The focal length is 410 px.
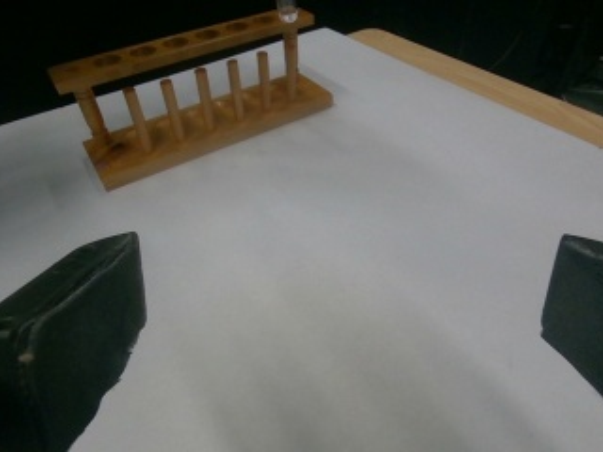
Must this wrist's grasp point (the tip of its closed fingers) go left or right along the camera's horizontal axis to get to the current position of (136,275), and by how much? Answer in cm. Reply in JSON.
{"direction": "left", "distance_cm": 4.3}

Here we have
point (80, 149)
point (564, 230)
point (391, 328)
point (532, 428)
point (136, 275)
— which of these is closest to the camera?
point (136, 275)

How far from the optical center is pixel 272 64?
0.520 m

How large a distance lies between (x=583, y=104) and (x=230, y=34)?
173.5 cm

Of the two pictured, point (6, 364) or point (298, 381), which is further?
point (298, 381)

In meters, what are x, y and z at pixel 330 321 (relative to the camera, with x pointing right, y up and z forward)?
(0.018, -0.058, 0.251)

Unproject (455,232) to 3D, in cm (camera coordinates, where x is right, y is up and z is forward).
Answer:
(11.3, -0.5, 30.0)

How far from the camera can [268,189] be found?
1.125 ft

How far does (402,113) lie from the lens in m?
0.422

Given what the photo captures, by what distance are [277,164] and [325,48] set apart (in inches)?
10.61

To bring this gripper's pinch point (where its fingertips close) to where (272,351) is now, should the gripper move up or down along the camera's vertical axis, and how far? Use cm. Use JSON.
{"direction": "down", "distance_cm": 6.6}

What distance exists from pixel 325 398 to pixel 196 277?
0.118 m

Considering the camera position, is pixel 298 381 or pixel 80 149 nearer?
pixel 298 381

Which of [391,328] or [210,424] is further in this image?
[391,328]

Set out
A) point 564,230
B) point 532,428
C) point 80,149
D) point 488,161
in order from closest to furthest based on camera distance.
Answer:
point 532,428
point 564,230
point 488,161
point 80,149

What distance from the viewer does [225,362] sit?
233 millimetres

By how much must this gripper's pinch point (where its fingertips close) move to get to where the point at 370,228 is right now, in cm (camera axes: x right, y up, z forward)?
(4.2, 0.4, 19.3)

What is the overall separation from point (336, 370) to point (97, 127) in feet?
0.945

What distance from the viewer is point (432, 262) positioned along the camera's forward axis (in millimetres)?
281

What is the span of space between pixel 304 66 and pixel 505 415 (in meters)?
0.435

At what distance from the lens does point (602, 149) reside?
0.367 metres

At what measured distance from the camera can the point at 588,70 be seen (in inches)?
64.52

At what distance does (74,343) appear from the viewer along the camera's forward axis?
6.5cm

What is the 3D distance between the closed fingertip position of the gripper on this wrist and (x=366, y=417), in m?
0.135

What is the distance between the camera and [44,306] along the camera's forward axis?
0.061 m

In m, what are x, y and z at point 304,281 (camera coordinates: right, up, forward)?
(0.002, -0.037, 0.273)

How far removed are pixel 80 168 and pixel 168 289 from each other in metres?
0.178
